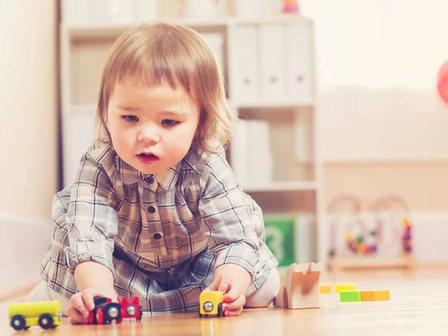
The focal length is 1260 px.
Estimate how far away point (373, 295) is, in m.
1.956
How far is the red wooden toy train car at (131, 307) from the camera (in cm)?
163.6
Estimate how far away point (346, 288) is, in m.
2.276
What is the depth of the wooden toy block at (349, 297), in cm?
194.9
